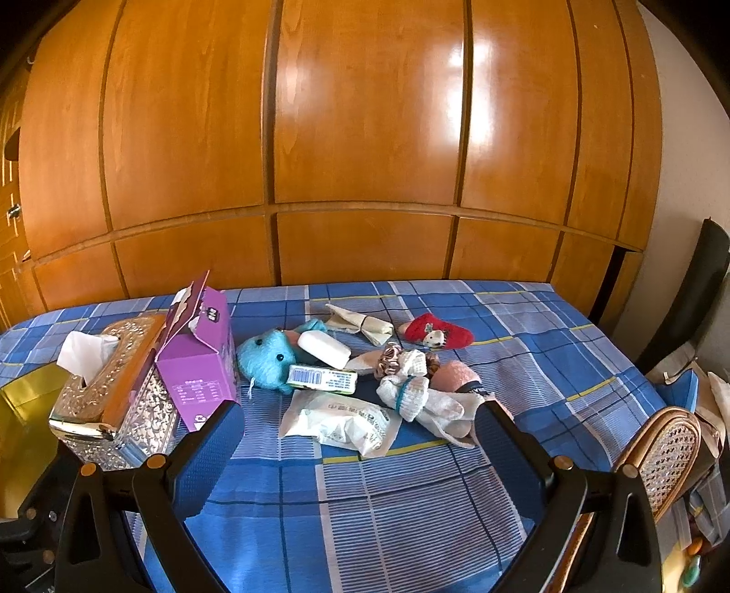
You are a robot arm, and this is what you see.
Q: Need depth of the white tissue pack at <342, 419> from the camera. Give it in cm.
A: 25.2 centimetres
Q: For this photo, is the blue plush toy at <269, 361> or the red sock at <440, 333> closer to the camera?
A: the blue plush toy
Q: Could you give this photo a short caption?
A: Assorted items on a checked tablecloth
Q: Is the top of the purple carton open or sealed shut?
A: Open
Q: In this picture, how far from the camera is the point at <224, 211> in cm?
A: 46.7 centimetres
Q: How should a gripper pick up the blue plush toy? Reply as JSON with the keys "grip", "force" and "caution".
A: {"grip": "close the jaws around the soft round body", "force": "gentle to moderate", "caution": "avoid catching the items resting against it"}
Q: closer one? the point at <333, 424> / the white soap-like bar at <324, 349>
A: the point at <333, 424>
